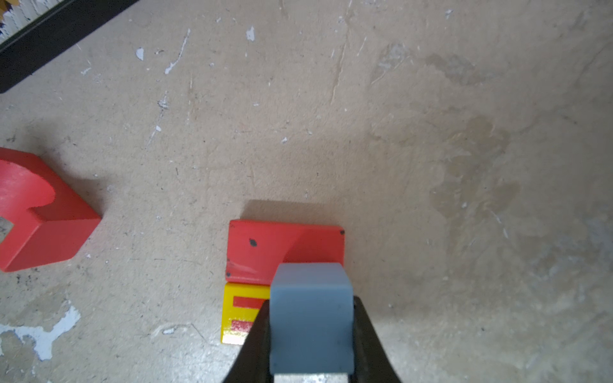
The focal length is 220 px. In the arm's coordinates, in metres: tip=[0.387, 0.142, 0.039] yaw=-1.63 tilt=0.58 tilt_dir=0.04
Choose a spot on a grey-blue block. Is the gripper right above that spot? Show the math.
Grey-blue block: pixel (312, 308)
Spot straight below the gripper: (303, 313)
Offset right in the image ≈ 0.005 m
Offset up in the image ≈ 0.008 m
Image right, in the arm's axes = (cos(yaw), sin(yaw)) = (cos(-1.63), sin(-1.63)) = (-0.059, -0.998)
Image up, in the arm's axes = (-sin(yaw), cos(yaw)) = (0.998, -0.059)
Move = offset right * image right + offset up * image up = 0.005 * (-0.059, -0.998) + 0.008 * (0.998, -0.059) = (0.008, -0.005) m
Goal = tip + move = (0.387, 0.142) + (0.008, -0.005) = (0.395, 0.137) m
Distance to move = sqrt(0.008^2 + (-0.005)^2) = 0.009 m
Lined up (within 0.02 m)? 0.009 < 0.02, so yes
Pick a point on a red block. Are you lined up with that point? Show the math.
Red block: pixel (265, 252)
Spot straight below the gripper: (303, 313)
Offset right in the image ≈ -0.019 m
Offset up in the image ≈ 0.022 m
Image right, in the arm's axes = (cos(yaw), sin(yaw)) = (cos(-1.63), sin(-1.63)) = (-0.059, -0.998)
Image up, in the arm's axes = (-sin(yaw), cos(yaw)) = (0.998, -0.059)
Move = offset right * image right + offset up * image up = -0.019 * (-0.059, -0.998) + 0.022 * (0.998, -0.059) = (0.023, 0.018) m
Goal = tip + move = (0.387, 0.142) + (0.023, 0.018) = (0.410, 0.160) m
Distance to move = sqrt(0.023^2 + 0.018^2) = 0.029 m
Lined up (within 0.02 m)? 0.029 >= 0.02, so no
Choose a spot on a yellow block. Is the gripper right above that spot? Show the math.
Yellow block: pixel (240, 315)
Spot straight below the gripper: (303, 313)
Offset right in the image ≈ -0.033 m
Offset up in the image ≈ -0.007 m
Image right, in the arm's axes = (cos(yaw), sin(yaw)) = (cos(-1.63), sin(-1.63)) = (-0.059, -0.998)
Image up, in the arm's axes = (-sin(yaw), cos(yaw)) = (0.998, -0.059)
Move = offset right * image right + offset up * image up = -0.033 * (-0.059, -0.998) + (-0.007) * (0.998, -0.059) = (-0.005, 0.033) m
Goal = tip + move = (0.387, 0.142) + (-0.005, 0.033) = (0.382, 0.175) m
Distance to move = sqrt((-0.005)^2 + 0.033^2) = 0.033 m
Lined up (within 0.02 m)? 0.033 >= 0.02, so no
